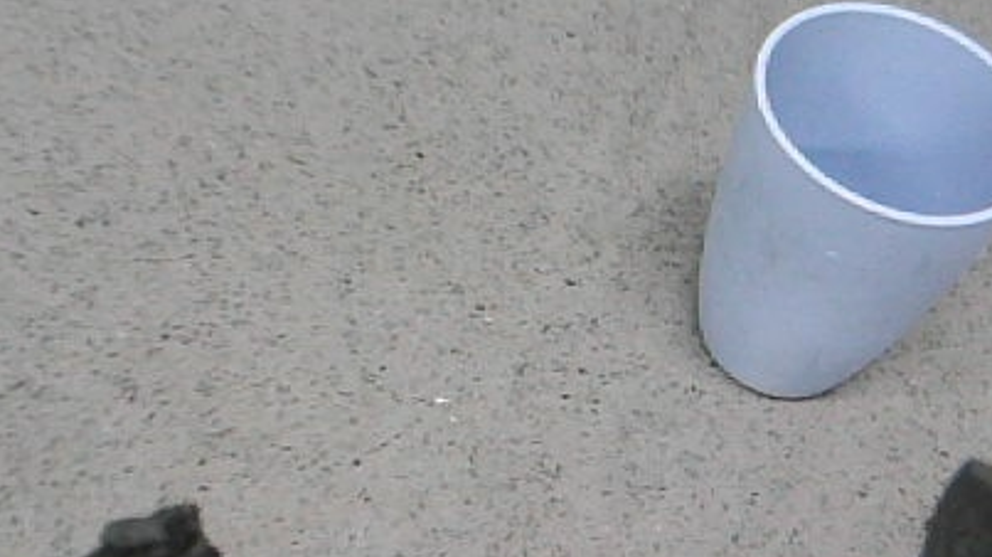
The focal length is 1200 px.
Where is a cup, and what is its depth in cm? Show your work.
Location: (887, 144)
Opposite edges: (704, 342), (966, 38)
Apparent span = sqrt((966 - 704)^2 + (342 - 38)^2) = 401 px
True span: about 11.6 cm
Depth = focal length * true span / apparent span = 1200 * 11.6 / 401 = 34.7 cm
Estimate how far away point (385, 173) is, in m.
0.405
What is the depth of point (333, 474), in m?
0.339
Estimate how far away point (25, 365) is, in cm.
34.0
